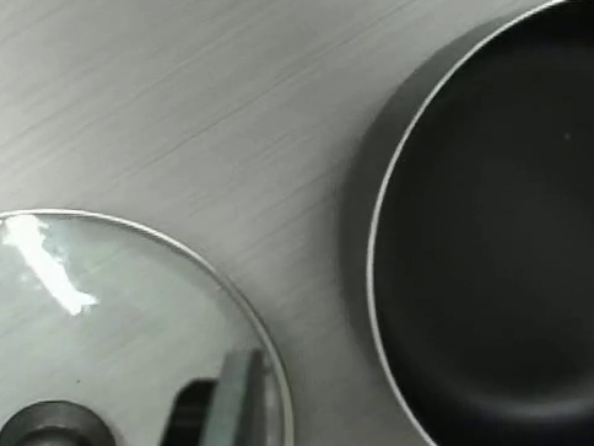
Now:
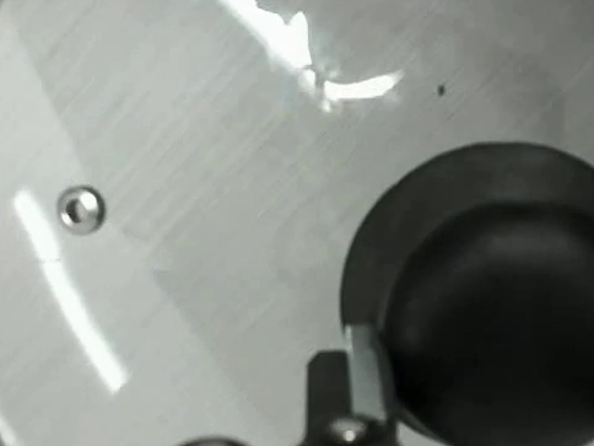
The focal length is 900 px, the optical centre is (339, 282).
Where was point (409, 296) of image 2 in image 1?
moved
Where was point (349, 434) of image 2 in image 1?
on the gripper
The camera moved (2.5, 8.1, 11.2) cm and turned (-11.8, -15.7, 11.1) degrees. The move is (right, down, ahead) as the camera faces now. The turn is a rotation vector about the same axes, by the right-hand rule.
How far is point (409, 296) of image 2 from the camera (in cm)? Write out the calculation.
Same point in image 1: it moved, so can't triangulate
Estimated depth: about 15.4 cm
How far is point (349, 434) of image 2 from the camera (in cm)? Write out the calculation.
Same point in image 1: it moves with the camera, so can't triangulate
Estimated depth: about 12.5 cm
